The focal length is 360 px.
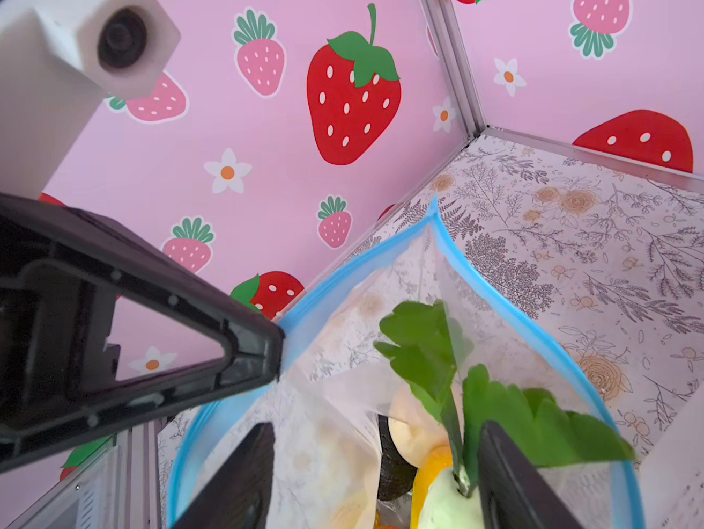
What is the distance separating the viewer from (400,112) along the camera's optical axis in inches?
24.02

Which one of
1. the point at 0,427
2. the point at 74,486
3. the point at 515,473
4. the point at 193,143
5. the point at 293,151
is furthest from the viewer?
the point at 74,486

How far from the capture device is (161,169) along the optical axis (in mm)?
495

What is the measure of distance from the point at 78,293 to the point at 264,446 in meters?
0.073

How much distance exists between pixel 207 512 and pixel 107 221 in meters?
0.100

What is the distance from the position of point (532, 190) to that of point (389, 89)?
278mm

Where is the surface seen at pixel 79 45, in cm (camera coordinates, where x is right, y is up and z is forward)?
(-7.7, 5.8, 10.4)

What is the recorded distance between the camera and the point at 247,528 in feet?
0.281

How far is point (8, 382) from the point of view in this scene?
103mm

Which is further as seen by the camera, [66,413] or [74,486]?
[74,486]

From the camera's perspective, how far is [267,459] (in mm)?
95

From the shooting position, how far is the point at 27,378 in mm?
103

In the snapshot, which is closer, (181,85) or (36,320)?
(36,320)

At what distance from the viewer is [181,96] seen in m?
0.467

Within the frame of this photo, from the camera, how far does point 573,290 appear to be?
38.2 centimetres

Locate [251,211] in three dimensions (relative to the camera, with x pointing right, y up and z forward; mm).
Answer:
(-155, 80, 572)

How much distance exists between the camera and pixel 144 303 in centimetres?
10.6

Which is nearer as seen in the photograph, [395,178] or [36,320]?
[36,320]

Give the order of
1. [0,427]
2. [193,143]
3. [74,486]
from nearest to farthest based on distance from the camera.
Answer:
[0,427] → [193,143] → [74,486]

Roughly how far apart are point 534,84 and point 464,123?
171mm

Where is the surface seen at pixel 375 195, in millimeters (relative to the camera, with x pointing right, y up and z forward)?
(45, 121, 659)

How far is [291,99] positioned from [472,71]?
12.64 inches

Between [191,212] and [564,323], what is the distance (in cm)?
50.0
